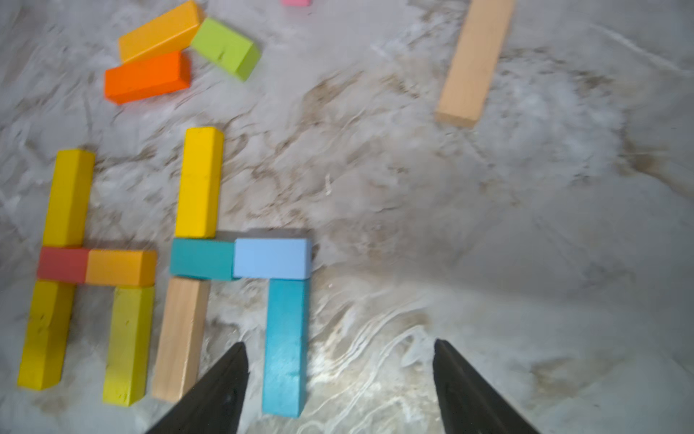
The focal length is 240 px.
In gripper-forward terms, how far away is the blue long bar at <286, 346> from the tips?
(a) 24 millimeters
(b) 37 millimeters
(c) 58 millimeters
(d) 90 millimeters
=> (c) 58 millimeters
Looking at the image, is the blue long bar at <286, 346> situated on the gripper's left or right?
(a) right
(b) left
=> (b) left
